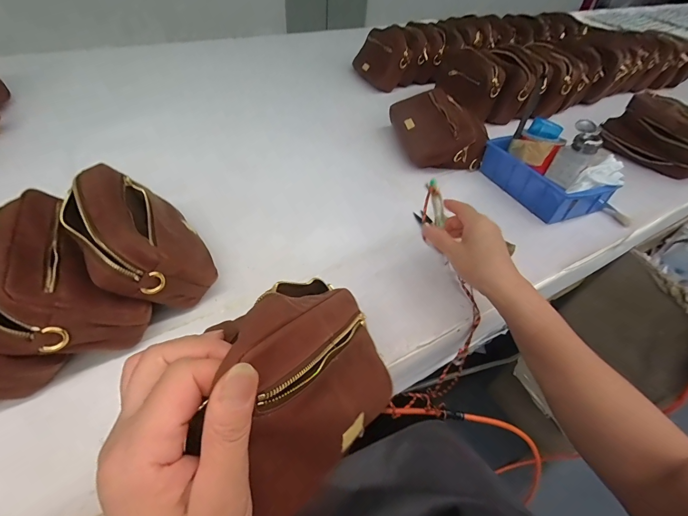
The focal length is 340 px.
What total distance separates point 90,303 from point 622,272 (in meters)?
0.80

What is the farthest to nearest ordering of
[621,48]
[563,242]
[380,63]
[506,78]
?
[621,48], [380,63], [506,78], [563,242]

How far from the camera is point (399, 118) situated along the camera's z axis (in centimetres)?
70.9

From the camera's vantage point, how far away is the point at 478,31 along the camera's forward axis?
1.03m

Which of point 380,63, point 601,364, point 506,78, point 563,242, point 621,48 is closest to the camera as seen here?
point 601,364

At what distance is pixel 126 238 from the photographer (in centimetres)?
32.9

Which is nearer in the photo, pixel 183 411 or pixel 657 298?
pixel 183 411

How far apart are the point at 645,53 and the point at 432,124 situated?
93.3 cm

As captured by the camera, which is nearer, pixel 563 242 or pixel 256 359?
pixel 256 359

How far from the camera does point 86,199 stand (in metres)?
0.35

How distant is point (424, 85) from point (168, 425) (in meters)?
1.09

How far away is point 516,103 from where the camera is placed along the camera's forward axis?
2.680 ft

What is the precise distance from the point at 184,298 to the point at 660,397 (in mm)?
944

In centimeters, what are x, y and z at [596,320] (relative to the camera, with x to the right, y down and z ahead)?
(52.9, 13.0, 70.7)

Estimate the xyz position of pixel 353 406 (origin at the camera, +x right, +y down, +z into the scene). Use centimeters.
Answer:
(0.7, 10.8, 24.5)

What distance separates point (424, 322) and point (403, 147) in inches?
15.45

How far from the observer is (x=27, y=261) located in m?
0.32

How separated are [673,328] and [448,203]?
544 mm

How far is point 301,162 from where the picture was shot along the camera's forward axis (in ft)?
2.10

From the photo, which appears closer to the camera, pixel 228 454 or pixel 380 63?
pixel 228 454

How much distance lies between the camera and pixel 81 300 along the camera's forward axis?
0.31 meters

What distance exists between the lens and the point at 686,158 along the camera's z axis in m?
0.68

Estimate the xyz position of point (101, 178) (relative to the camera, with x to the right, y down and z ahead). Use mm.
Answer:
(-285, -93, 396)
